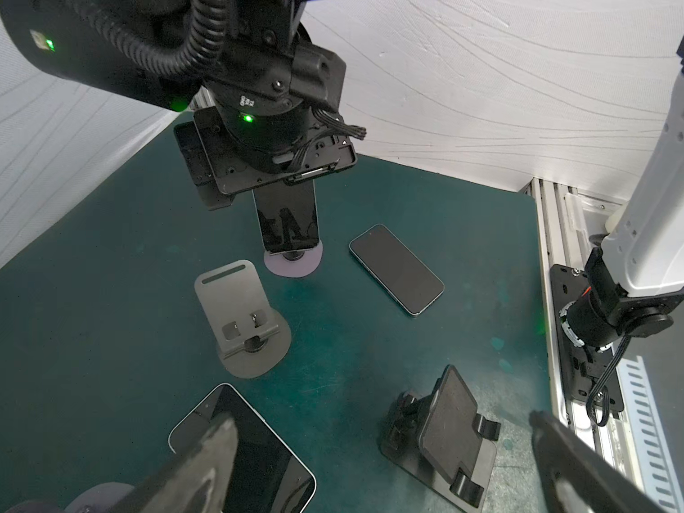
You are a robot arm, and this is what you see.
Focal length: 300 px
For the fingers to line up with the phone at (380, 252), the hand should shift 4 mm to the left.
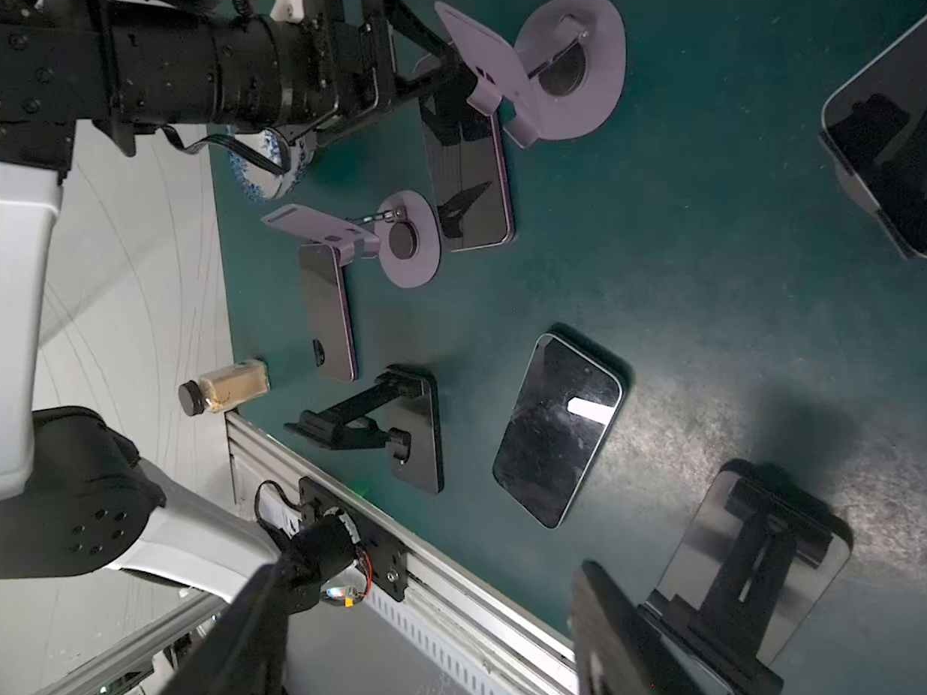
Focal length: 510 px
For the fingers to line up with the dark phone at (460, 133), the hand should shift 29 mm to the right.
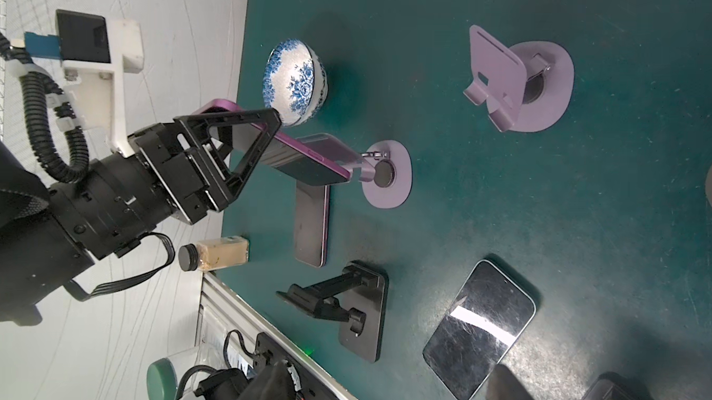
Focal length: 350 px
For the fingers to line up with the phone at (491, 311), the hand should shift 116 mm to the right.
